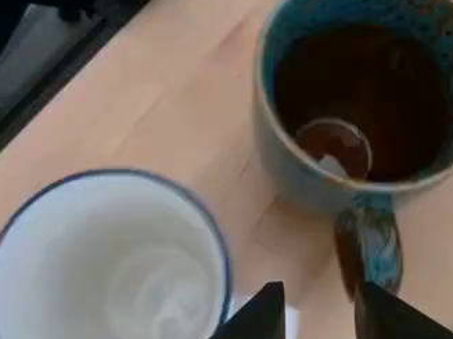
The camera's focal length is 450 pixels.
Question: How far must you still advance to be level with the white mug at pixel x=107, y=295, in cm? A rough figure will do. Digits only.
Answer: 12

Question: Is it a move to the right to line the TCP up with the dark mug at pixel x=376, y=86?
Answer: Yes

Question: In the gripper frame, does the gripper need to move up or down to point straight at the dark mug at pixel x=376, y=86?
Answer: up

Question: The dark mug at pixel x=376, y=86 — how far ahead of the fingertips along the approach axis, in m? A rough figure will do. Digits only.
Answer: 0.15

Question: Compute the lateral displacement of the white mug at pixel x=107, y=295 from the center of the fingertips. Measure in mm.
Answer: left: 106

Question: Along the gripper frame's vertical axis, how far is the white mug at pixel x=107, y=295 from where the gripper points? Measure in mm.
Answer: down: 68

